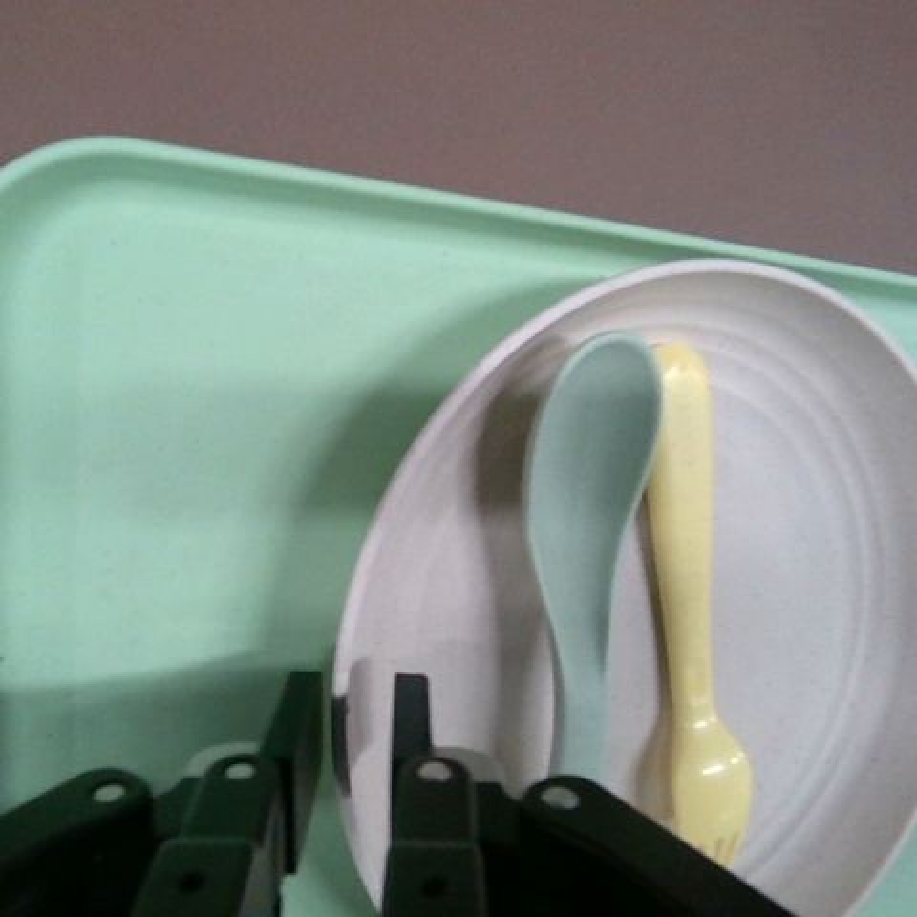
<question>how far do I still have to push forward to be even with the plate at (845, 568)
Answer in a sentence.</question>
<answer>The gripper's remaining advance to be level with the plate is 47 mm.</answer>
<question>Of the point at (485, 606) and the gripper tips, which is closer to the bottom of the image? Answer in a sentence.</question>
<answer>The gripper tips are closer to the bottom edge than the point at (485, 606).</answer>
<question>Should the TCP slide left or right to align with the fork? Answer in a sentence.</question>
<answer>From the hand's current position, the fork is to the right.</answer>
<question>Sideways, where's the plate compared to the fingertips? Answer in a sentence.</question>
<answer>In the left-right direction, the plate is displaced from the claw by 135 mm to the right.</answer>
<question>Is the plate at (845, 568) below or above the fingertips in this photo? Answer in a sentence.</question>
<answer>The plate at (845, 568) appears above the fingertips in the photo.</answer>
